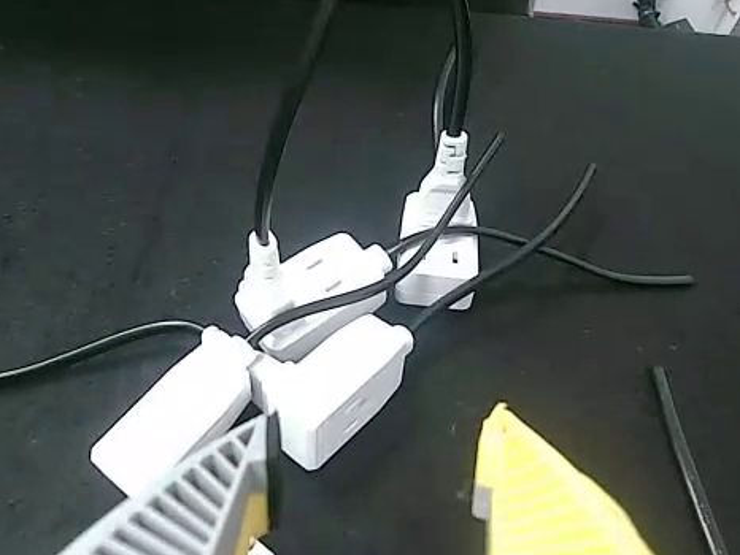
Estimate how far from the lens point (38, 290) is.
I'd estimate 26.0 cm.
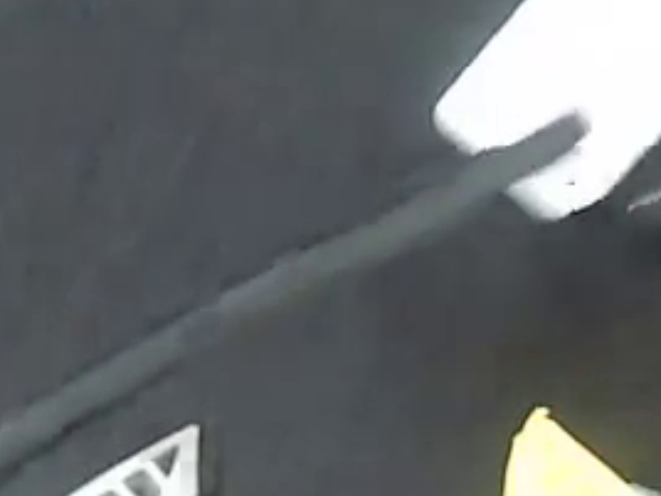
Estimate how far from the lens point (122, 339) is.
I'd estimate 19.0 cm.
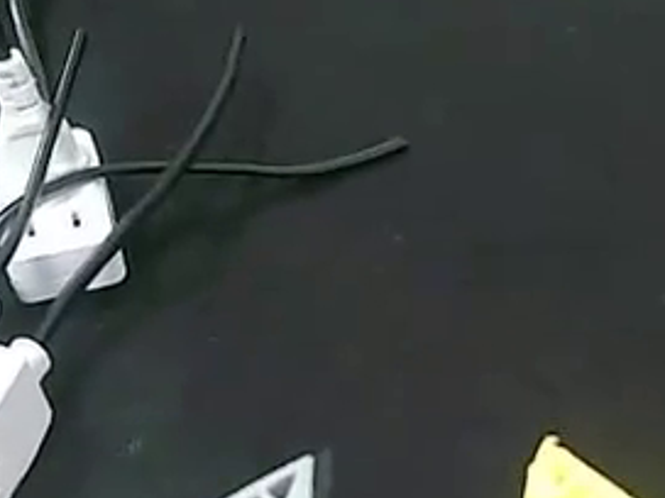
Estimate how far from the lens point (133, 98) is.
I'd estimate 35.2 cm.
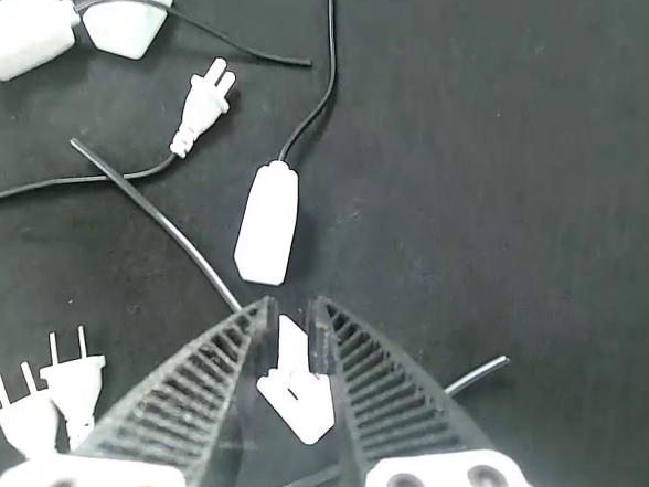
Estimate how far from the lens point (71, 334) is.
I'd estimate 22.8 cm.
